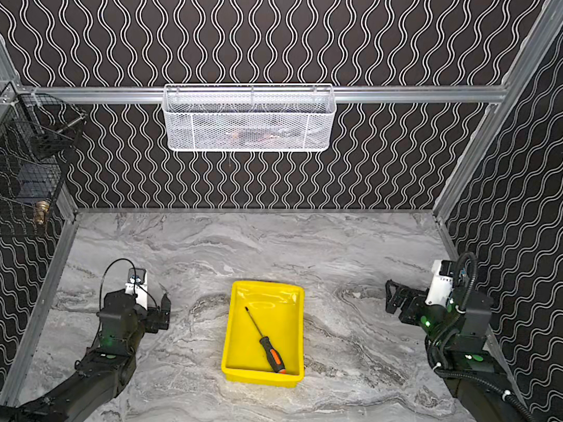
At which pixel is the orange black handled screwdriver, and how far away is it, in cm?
(275, 358), 89.3 cm
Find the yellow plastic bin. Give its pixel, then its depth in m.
(278, 310), 1.007 m
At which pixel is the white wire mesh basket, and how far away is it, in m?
(263, 118), 0.615 m
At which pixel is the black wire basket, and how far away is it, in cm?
(12, 187), 95.4 cm
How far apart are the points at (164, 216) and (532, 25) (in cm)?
101.8
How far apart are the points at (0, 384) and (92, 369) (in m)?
0.469
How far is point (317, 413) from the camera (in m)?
0.853
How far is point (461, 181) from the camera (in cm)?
114.0
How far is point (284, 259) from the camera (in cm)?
111.3
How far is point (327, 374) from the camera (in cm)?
90.5
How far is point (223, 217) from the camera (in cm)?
121.6
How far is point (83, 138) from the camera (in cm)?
107.2
